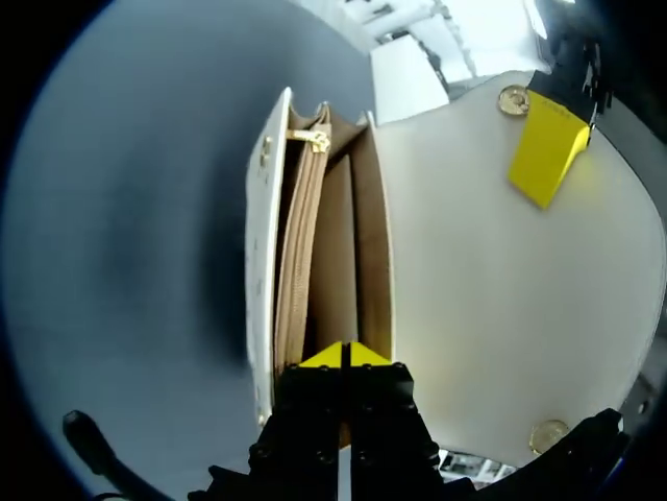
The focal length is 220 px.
[INFO] lens-to-surface at column 180, row 245 distance: 0.147m
[INFO] which nearer the surface at column 202, row 299 vs the surface at column 242, row 167: the surface at column 202, row 299
[INFO] nearest pick (the surface at column 216, row 174, the surface at column 369, row 101): the surface at column 216, row 174
[INFO] true distance the surface at column 369, row 101 to the surface at column 216, row 174: 0.400m
[INFO] the surface at column 197, row 150 vs the surface at column 388, row 79 nearer camera: the surface at column 197, row 150
[INFO] line length the surface at column 197, row 150 to the surface at column 202, row 299: 0.135m
[INFO] point-to-point distance the surface at column 180, row 245–the surface at column 242, row 167: 0.099m
